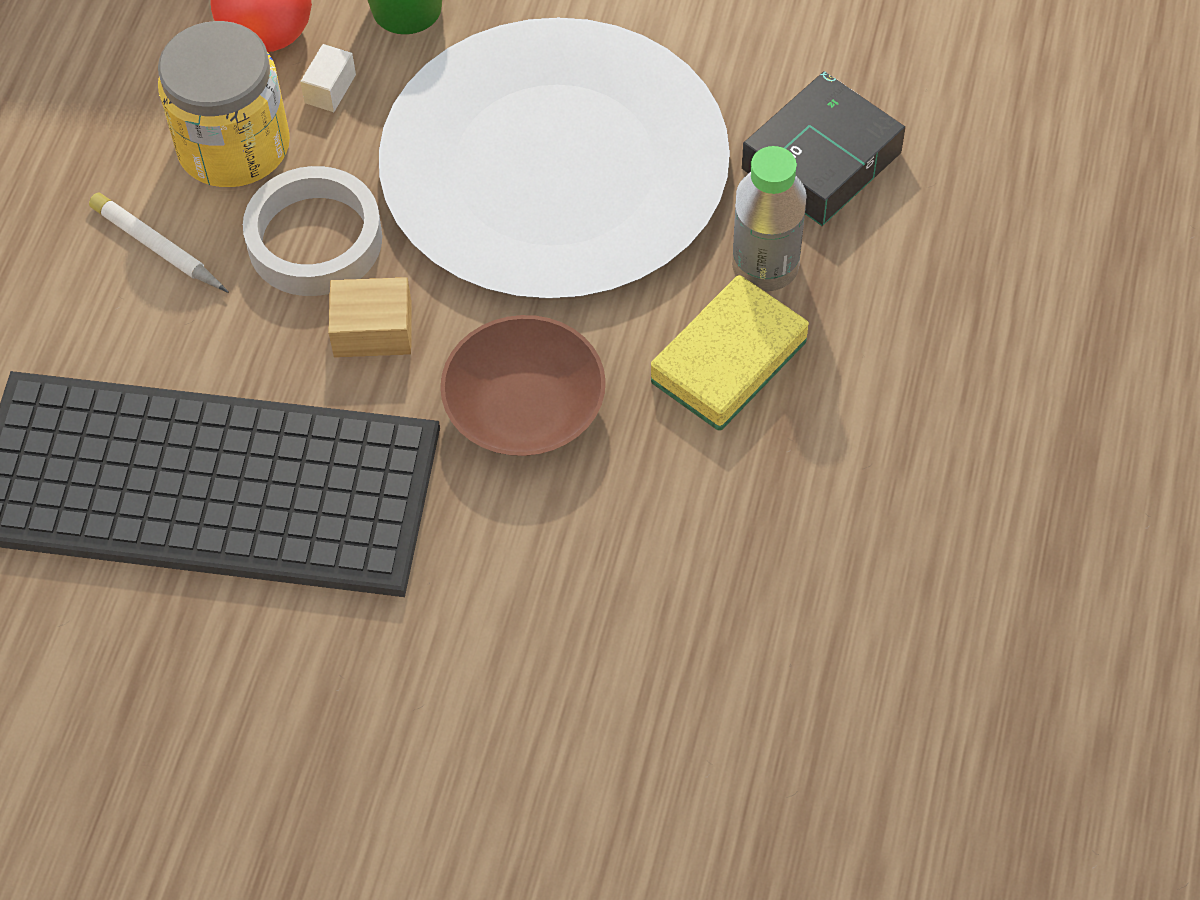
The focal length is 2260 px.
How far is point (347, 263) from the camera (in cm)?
158.4
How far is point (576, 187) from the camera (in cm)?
163.9
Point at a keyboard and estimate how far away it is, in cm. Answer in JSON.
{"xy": [212, 483], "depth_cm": 150.8}
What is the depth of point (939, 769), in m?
1.41
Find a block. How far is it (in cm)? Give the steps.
Pixel: (328, 78)
Endpoints: (312, 105), (343, 51)
Size in the image = √((343 - 312)² + (105 - 51)²) = 62 px
Physical size ≈ 4.7 cm
Depth = focal length · physical size / size in the image = 2260 · 4.7 / 62 = 171.3 cm
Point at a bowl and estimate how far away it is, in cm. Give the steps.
Pixel: (523, 385)
Endpoints: (440, 385), (604, 385)
Size in the image = 604 - 440 = 164 px
Physical size ≈ 11.1 cm
Depth = focal length · physical size / size in the image = 2260 · 11.1 / 164 = 153.0 cm
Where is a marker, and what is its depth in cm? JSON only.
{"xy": [153, 240], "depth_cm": 161.1}
